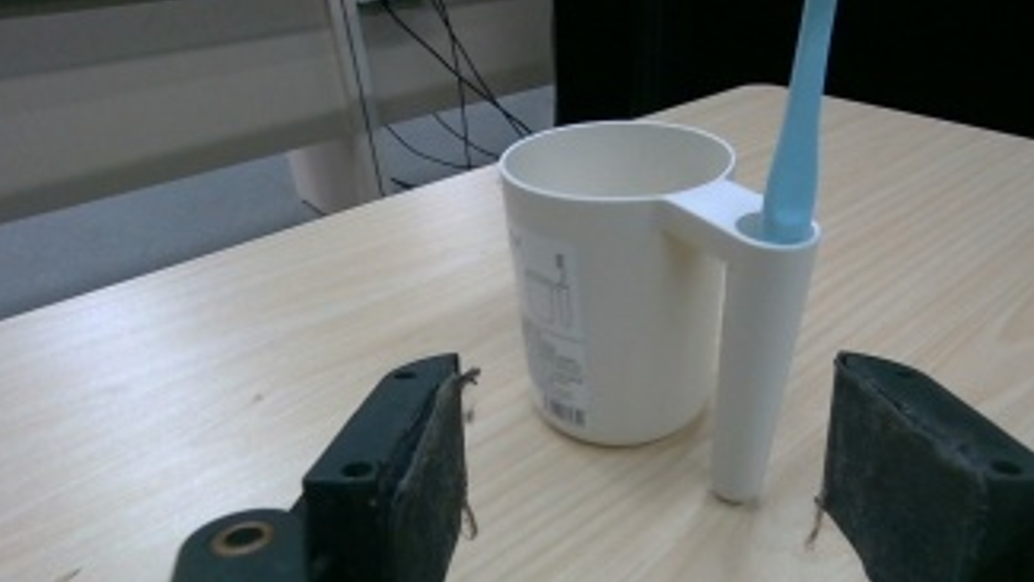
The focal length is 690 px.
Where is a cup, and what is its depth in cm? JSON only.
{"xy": [644, 265], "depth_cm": 20.6}
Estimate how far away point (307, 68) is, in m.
1.450
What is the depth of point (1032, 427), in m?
0.254
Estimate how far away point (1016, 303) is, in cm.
32.3
